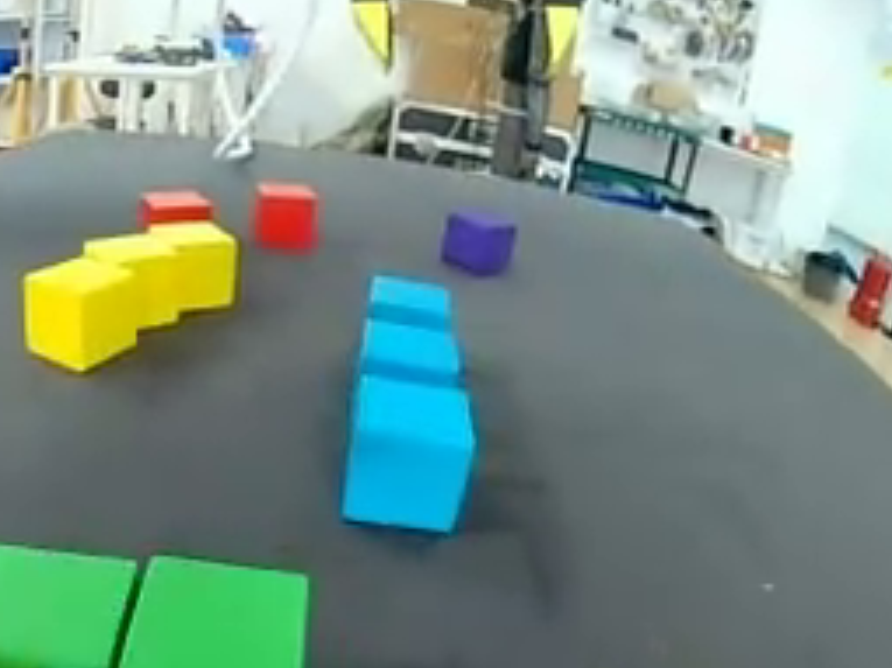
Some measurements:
To set a cup down right next to the green cube at (215, 648), which side of the image should it go on, left or right?
left
If the red cube at (285, 204) were pushed straight away from the purple cube at (477, 239), which way would it move from the camera's view, right or left?
left
With only the camera's flash lighting them and equally reflective surfaces, which should I tell someone will look dimmer, the blue cube at (414, 424) or the purple cube at (477, 239)?
the purple cube
Suppose wrapping paper unrolled sideways across the frame reached the purple cube at (477, 239) first and the green cube at (215, 648) second. Which edge, left or right, did it start at?
right
Does the green cube at (215, 648) fall short of being as far from the camera as the purple cube at (477, 239)?
yes
